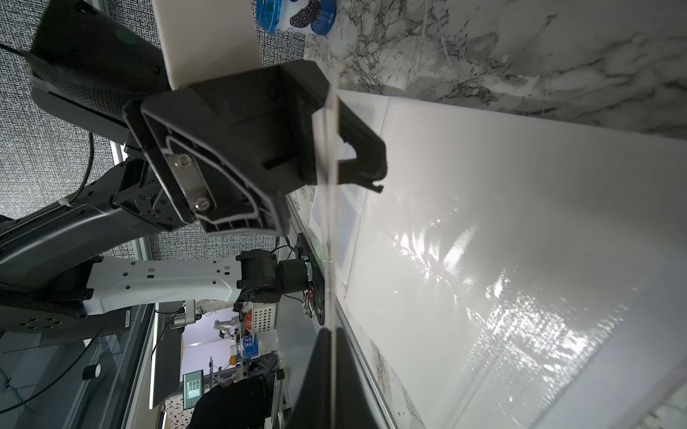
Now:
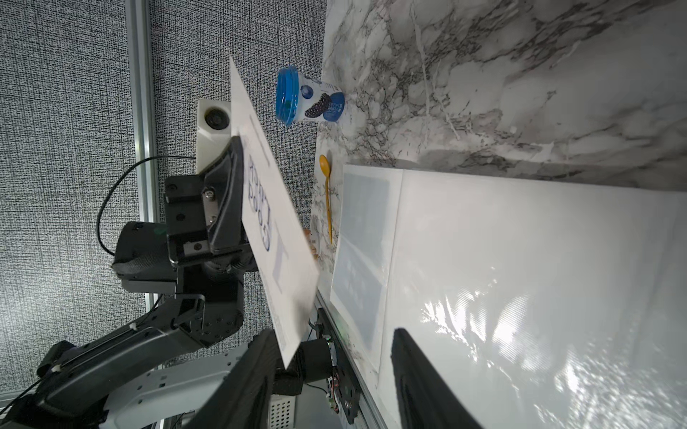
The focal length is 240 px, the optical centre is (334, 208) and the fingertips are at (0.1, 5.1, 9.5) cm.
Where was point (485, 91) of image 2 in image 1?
[486, 10]
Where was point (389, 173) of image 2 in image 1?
[375, 100]
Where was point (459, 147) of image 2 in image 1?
[449, 76]
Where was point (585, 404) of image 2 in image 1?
[504, 306]
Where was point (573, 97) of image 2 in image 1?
[571, 24]
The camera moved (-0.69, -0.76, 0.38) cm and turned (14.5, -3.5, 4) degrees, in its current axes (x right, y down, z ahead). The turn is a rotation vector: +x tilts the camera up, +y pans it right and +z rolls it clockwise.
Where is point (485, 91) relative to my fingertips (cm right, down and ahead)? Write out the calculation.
In image 1: (486, 10)
Lens distortion: small, but non-square pixels can throw off triangulation
Depth ≈ 18.5 cm
Right of the camera ≈ 11.7 cm
Down from the camera ≈ -8.4 cm
Offset = (right, down, depth) - fingertips = (11.7, -8.4, 18.5) - (0.1, 5.1, 9.5) = (11.6, -13.5, 9.0) cm
Between the fingers? no
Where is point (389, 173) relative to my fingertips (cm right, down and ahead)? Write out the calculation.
In image 1: (375, 100)
Lens distortion: small, but non-square pixels can throw off triangulation
Depth ≈ 28.0 cm
Right of the camera ≈ 6.4 cm
Down from the camera ≈ -3.7 cm
Offset = (right, down, depth) - fingertips = (6.4, -3.7, 28.0) - (0.1, 5.1, 9.5) = (6.3, -8.8, 18.5) cm
Between the fingers? no
